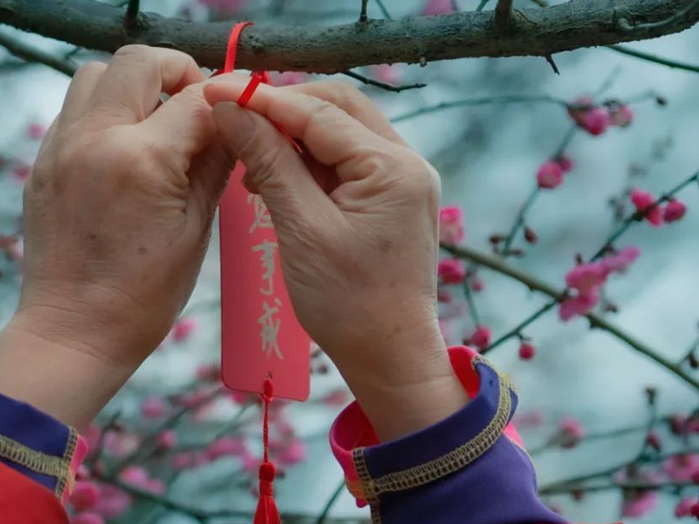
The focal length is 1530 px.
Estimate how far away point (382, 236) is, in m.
0.587
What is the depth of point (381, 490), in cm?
55.8
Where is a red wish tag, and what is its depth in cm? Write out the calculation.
Location: (256, 300)
Endpoints: (236, 165), (277, 398)
Size in the image = √((277 - 236)² + (398 - 165)²) = 237 px
Real size ≈ 10.5 cm
Depth = focal length · real size / size in the image = 1530 · 10.5 / 237 = 67.8 cm
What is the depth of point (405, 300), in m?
0.585
